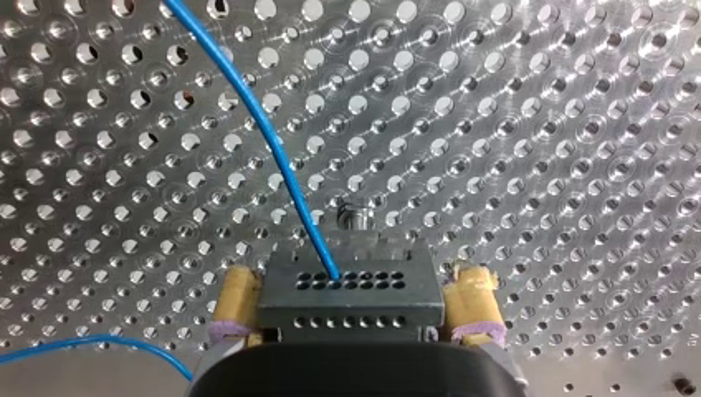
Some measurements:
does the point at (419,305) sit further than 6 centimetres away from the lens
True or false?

true

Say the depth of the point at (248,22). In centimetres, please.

~21.5 centimetres

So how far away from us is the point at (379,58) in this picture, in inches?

~8.7 inches

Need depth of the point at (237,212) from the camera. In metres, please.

~0.260 metres

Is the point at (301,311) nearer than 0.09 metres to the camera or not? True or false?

false

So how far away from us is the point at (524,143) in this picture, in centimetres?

~24.0 centimetres

